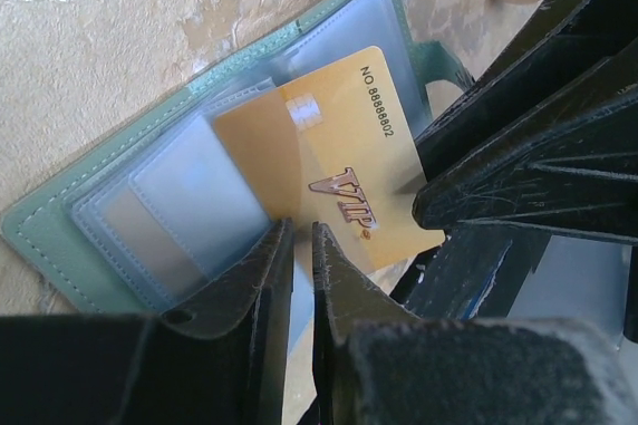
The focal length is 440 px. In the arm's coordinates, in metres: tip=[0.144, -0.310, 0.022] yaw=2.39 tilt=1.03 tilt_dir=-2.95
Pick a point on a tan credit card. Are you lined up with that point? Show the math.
Tan credit card: at (321, 146)
Where the gripper would land if lowered straight down: (301, 232)
Gap right in the picture ~ 0.002 m
Gap up in the picture ~ 0.029 m
Picture right, in the arm's axes = (cos(yaw), sin(yaw)) = (cos(2.39), sin(2.39)) = (-0.731, 0.683)
Picture up, in the arm's axes = (-sin(yaw), cos(yaw)) = (-0.683, -0.731)
Move = gap right * picture right + gap up * picture up = 0.002 * (-0.731, 0.683) + 0.029 * (-0.683, -0.731) = (-0.021, -0.020) m
Goal = tip + move = (0.144, -0.310) + (-0.021, -0.020) = (0.123, -0.330) m
Length of the move = sqrt((-0.021)**2 + (-0.020)**2) = 0.029 m
Lined up (within 0.02 m)? 0.029 >= 0.02, so no
